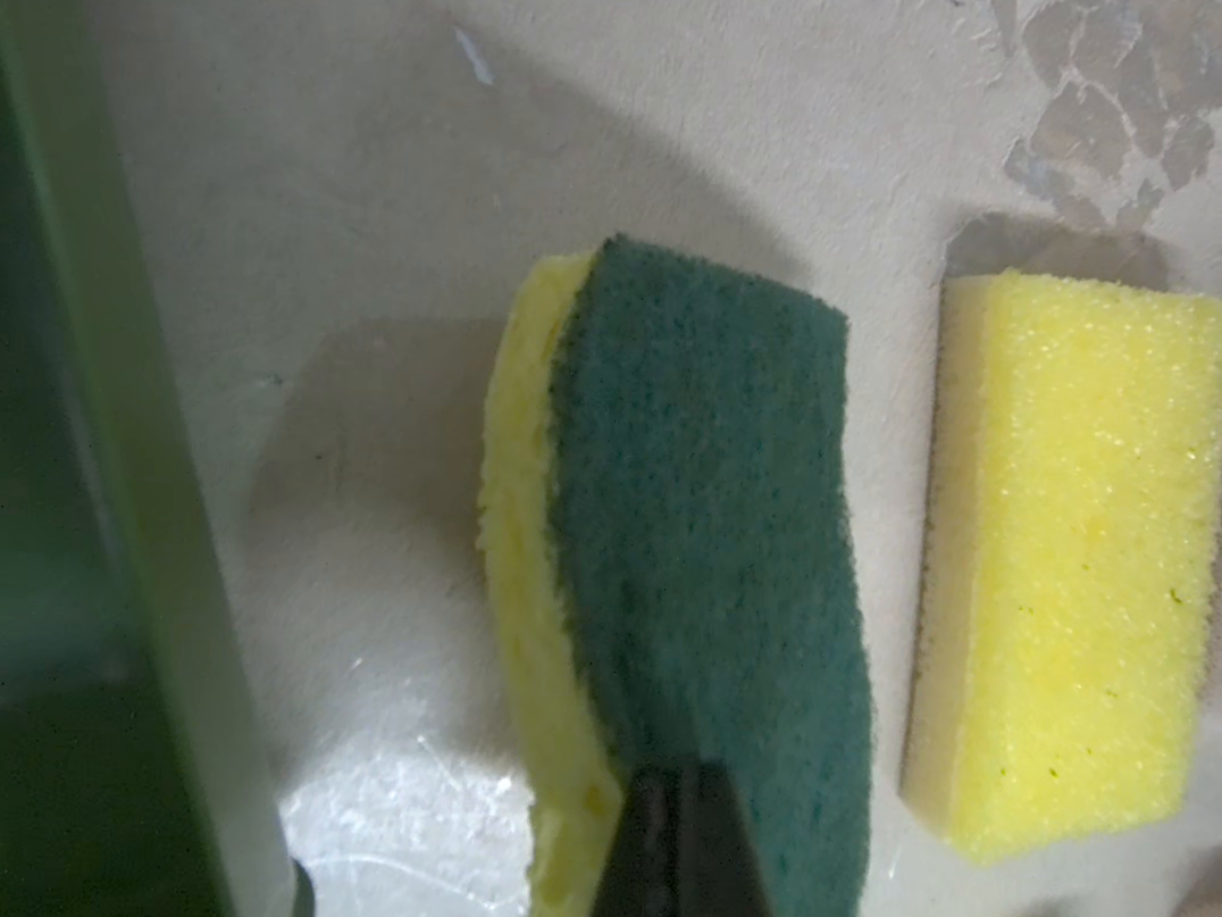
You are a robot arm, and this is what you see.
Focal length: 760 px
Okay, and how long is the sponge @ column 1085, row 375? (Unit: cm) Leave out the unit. 11.3
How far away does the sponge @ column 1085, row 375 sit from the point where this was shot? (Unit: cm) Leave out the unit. 15.9
